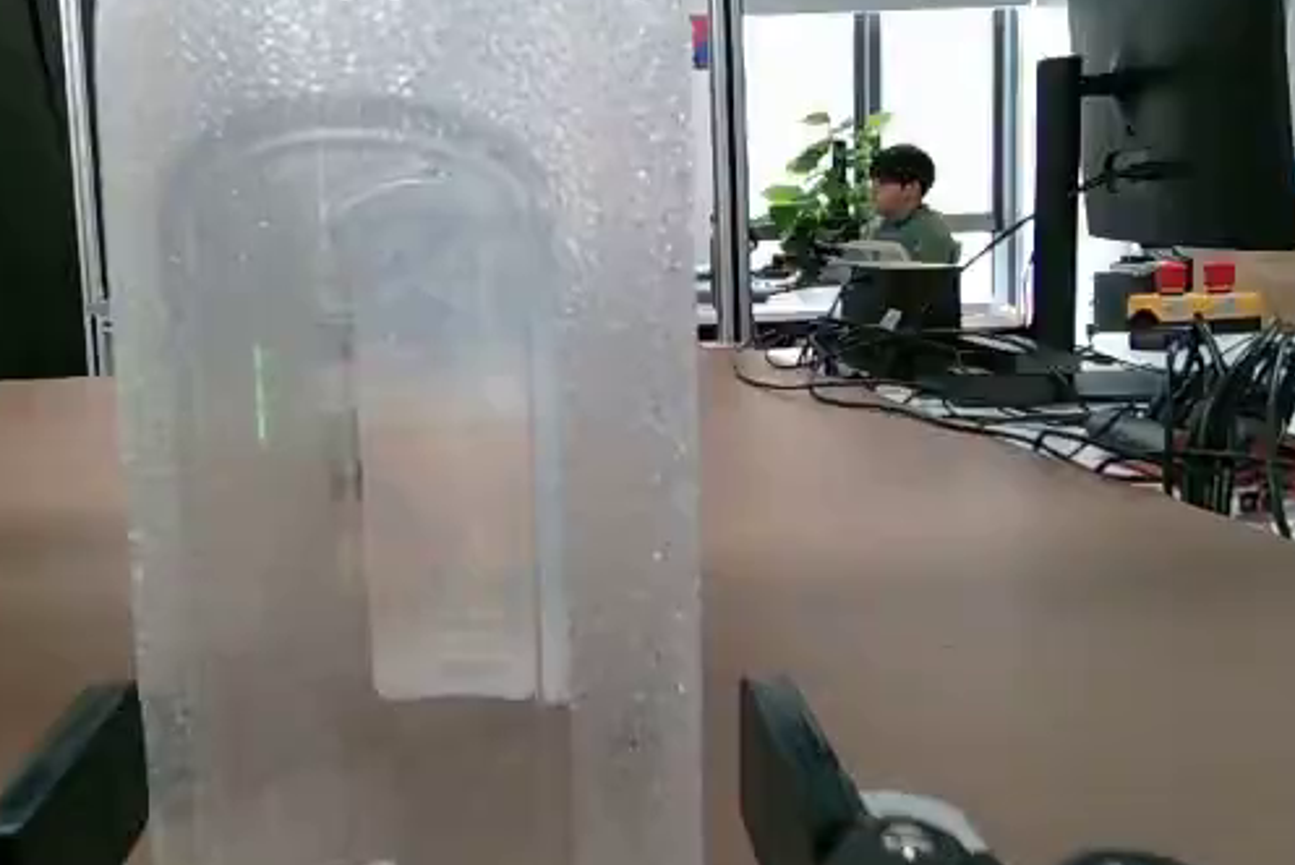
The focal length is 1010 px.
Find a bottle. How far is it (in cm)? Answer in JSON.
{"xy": [395, 53], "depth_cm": 12.5}
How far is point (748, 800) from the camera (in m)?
0.135
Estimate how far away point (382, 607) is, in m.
0.140
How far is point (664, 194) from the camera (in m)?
0.139
